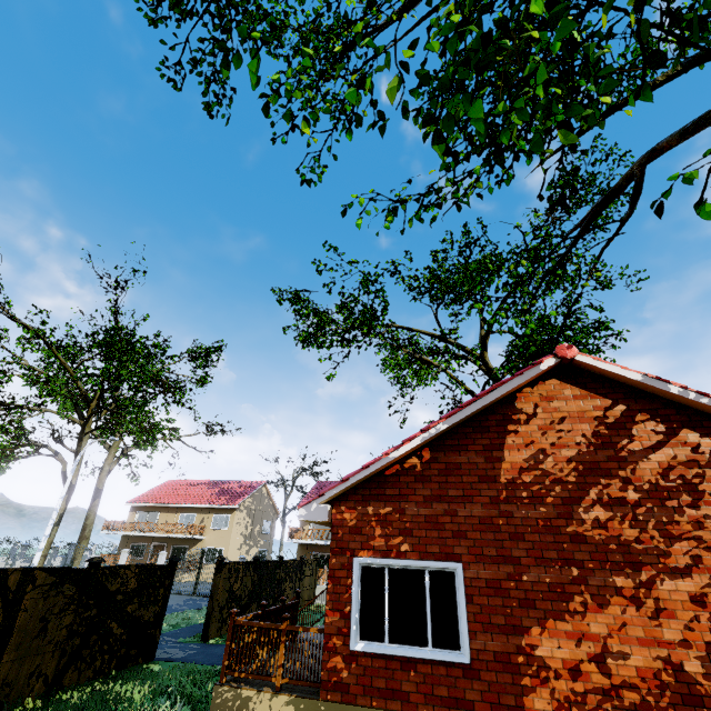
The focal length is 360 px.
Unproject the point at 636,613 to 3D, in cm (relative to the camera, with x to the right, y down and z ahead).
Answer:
(442, 407, 560)

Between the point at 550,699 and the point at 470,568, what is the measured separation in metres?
1.92

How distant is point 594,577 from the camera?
5922 mm

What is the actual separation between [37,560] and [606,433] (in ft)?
89.4

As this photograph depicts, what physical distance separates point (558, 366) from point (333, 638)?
6.94 m

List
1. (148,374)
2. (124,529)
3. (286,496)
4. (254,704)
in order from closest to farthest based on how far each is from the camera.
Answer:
(254,704)
(148,374)
(124,529)
(286,496)

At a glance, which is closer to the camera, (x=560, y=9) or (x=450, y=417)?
(x=560, y=9)

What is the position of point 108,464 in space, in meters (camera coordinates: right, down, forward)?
(-27.94, 12.37, 40.19)

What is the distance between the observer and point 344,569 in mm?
6820

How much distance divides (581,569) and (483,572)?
5.23 ft

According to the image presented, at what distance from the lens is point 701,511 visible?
6.01 m

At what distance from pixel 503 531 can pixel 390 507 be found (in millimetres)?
2122

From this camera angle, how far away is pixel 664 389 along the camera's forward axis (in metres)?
6.76

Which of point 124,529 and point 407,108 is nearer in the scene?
point 407,108

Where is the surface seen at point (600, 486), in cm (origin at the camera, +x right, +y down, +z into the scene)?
(449, 239, 651)

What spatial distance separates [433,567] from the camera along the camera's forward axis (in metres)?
6.49

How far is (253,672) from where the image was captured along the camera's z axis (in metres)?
6.44

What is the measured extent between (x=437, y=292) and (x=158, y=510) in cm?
3693

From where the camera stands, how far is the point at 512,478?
690 cm

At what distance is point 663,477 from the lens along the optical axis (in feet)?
20.9

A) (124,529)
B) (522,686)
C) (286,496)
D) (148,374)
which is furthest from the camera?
(286,496)

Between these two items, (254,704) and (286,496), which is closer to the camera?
(254,704)

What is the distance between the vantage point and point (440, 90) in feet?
5.11
